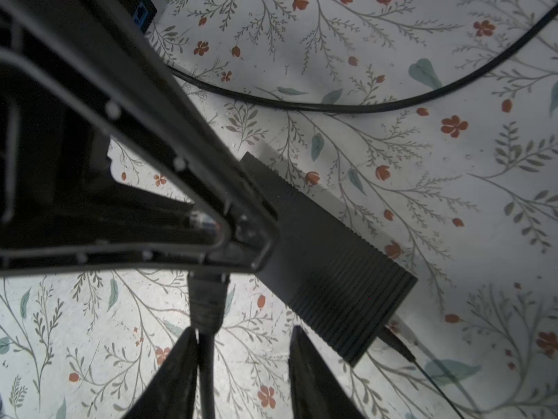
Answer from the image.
Which side of the black Ethernet plug seen at (x=209, y=301) is the midpoint between the flat black ribbed network switch seen at (x=330, y=261) and the black Ethernet plug seen at (x=209, y=301), left or right?
[1] right
[2] left
1
With two side-by-side cameras at this spot, which would have the bigger pixel offset between views: the black Ethernet plug seen at (x=209, y=301) or the flat black ribbed network switch seen at (x=330, y=261)?
[1] the flat black ribbed network switch
[2] the black Ethernet plug
2
Turned a quarter turn counterclockwise, would the black Ethernet plug seen at (x=209, y=301) sit above the flat black ribbed network switch seen at (x=330, y=261) in the picture?
[1] no
[2] yes
1
Would the black Ethernet plug seen at (x=209, y=301) need a longer hook than the flat black ribbed network switch seen at (x=330, y=261) to pull it in to the camera?
[1] no
[2] yes
1
